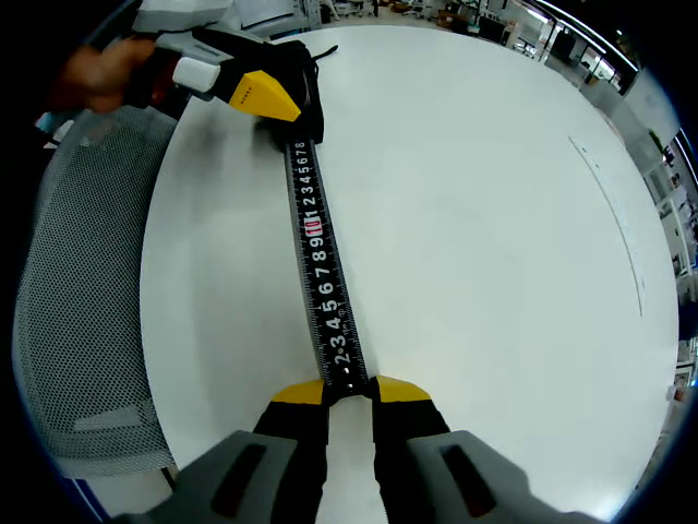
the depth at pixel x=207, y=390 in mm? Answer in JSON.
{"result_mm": 123}
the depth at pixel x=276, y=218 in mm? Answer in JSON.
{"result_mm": 156}
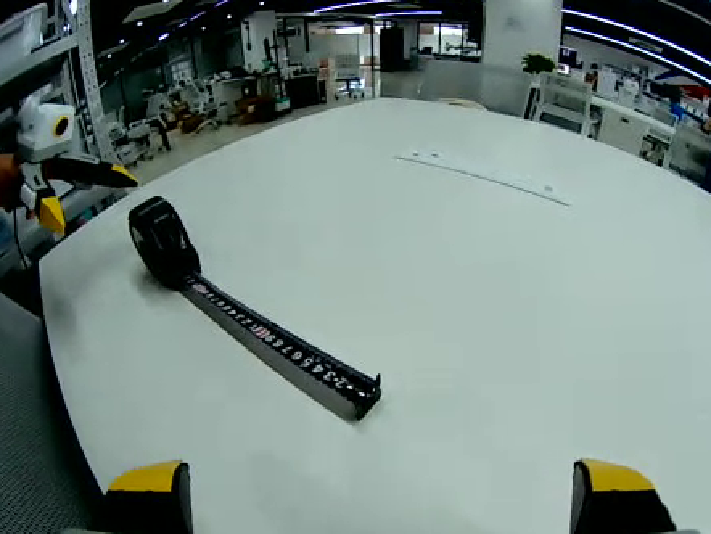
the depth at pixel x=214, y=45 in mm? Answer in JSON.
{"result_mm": 4808}
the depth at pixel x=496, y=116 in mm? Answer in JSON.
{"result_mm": 897}
